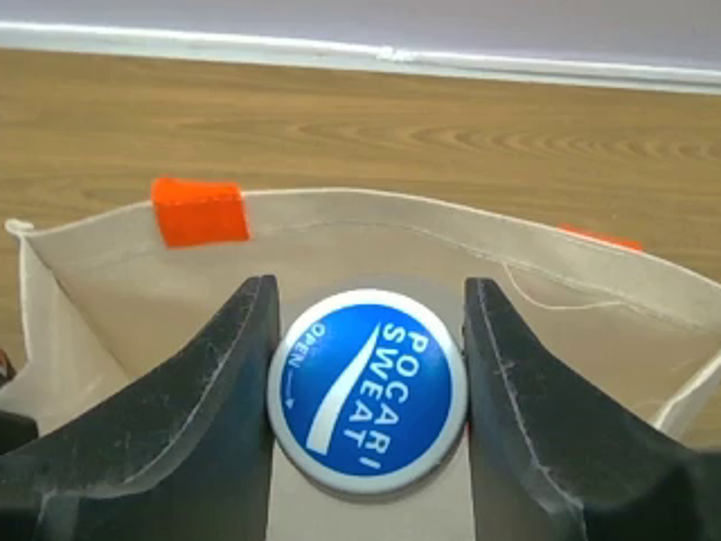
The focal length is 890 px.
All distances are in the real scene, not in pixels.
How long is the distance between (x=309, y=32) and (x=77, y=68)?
7.88 inches

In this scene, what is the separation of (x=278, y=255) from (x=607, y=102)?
0.404 meters

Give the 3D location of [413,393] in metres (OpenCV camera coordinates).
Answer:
(0.008, 0.017, 0.127)

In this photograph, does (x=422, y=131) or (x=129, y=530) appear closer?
(x=129, y=530)

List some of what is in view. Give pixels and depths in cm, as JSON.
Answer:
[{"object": "canvas bag", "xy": [604, 312], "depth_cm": 39.3}, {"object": "Pocari Sweat bottle", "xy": [368, 391], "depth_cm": 12.7}]

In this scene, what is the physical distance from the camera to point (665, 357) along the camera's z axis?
0.401m

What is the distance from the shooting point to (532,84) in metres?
0.732

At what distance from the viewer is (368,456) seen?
12.6 cm

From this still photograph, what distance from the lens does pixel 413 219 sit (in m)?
0.397

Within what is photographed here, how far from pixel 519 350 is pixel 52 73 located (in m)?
0.725

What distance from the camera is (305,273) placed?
44.2 centimetres

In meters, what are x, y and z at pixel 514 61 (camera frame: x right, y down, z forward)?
(0.133, -0.179, 0.742)

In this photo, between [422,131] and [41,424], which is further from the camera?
[422,131]

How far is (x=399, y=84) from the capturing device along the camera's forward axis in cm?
73.6

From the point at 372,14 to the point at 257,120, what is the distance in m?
0.131

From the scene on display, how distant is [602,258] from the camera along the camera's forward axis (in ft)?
1.227

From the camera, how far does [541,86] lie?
730mm

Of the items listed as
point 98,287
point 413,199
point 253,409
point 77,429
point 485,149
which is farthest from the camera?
point 485,149
